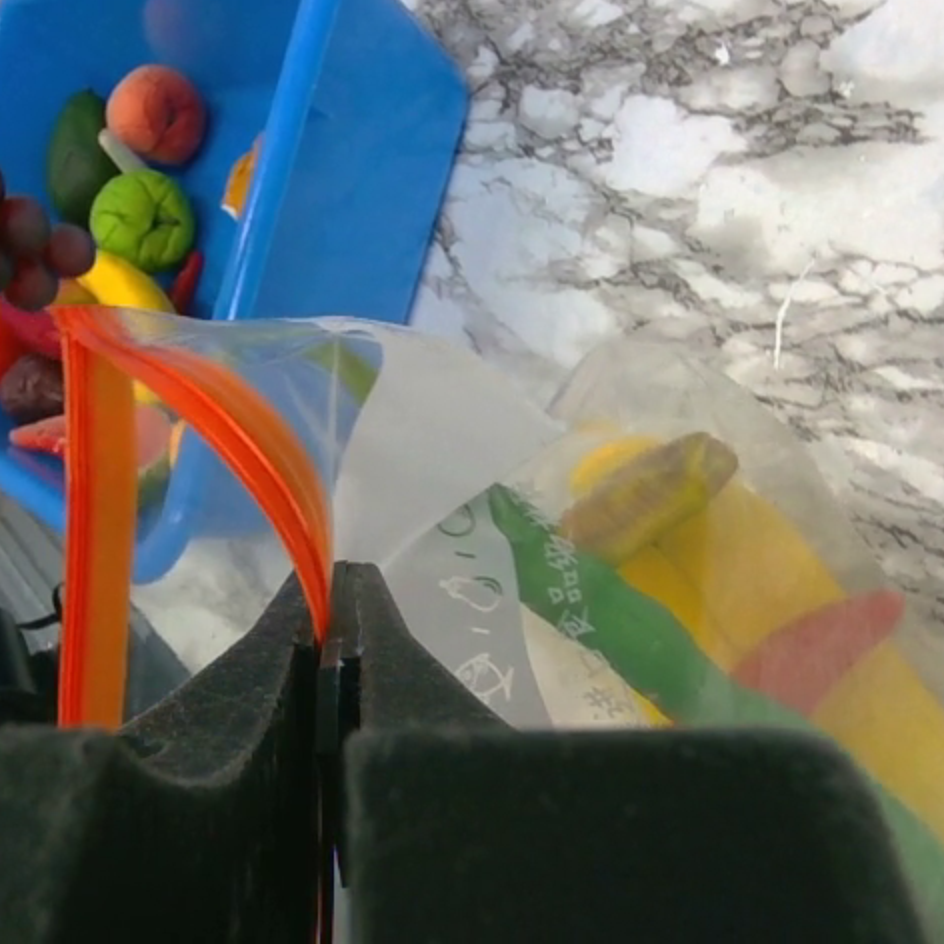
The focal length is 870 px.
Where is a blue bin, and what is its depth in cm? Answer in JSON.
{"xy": [315, 65], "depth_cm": 33.3}
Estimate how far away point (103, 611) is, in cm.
16.3
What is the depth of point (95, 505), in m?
0.158
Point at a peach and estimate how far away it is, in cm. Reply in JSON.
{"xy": [155, 109], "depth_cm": 56.9}
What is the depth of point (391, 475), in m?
0.179
